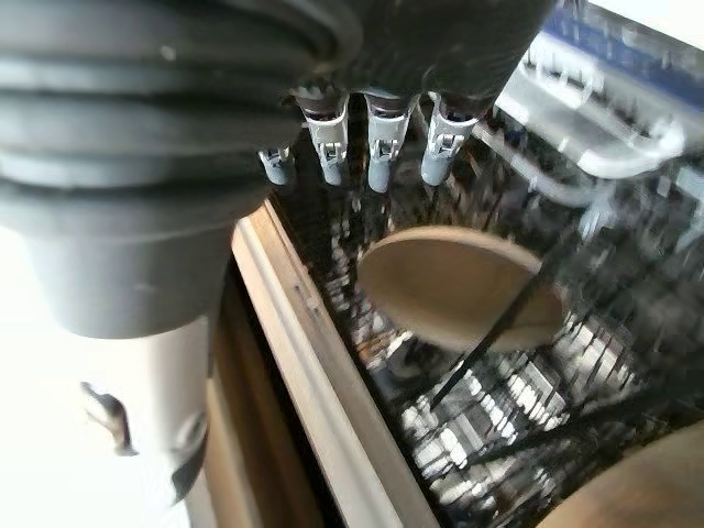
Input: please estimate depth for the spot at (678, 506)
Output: 15.0 cm
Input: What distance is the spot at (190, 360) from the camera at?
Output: 7.4 cm
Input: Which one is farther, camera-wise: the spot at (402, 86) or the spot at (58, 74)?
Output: the spot at (402, 86)
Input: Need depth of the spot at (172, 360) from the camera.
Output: 7.1 cm
